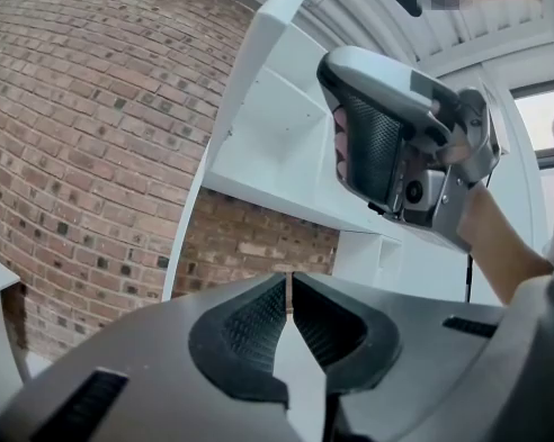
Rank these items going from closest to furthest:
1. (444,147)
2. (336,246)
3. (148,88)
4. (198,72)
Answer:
(444,147), (148,88), (198,72), (336,246)

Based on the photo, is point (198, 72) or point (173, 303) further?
point (198, 72)

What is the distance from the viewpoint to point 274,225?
747 mm

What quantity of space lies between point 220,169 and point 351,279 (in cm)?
71.3

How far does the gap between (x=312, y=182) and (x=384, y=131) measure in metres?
0.36

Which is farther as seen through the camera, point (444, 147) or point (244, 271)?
point (244, 271)

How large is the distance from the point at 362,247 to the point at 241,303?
2.481 ft

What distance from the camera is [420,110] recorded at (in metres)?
0.07

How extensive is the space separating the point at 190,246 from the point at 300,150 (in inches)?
20.33

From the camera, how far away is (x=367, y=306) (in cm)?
6.6

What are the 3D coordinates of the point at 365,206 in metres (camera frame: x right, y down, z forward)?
(0.409, -0.059, 0.727)

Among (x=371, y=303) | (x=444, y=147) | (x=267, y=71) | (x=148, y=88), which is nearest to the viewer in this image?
(x=371, y=303)

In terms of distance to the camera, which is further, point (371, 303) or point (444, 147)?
point (444, 147)

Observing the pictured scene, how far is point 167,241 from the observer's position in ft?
1.78

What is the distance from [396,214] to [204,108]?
28.44 inches

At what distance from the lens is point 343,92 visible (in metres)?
0.10

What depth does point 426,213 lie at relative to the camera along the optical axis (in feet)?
0.33

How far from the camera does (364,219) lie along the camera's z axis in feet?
2.36

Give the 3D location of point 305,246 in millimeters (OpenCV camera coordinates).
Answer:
(142, 131, 848)

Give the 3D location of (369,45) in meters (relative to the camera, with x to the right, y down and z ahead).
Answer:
(0.630, -1.184, 0.686)

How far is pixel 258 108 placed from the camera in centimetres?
51.8

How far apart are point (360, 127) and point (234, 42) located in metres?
0.97

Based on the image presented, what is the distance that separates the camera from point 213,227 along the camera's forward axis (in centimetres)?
61.8
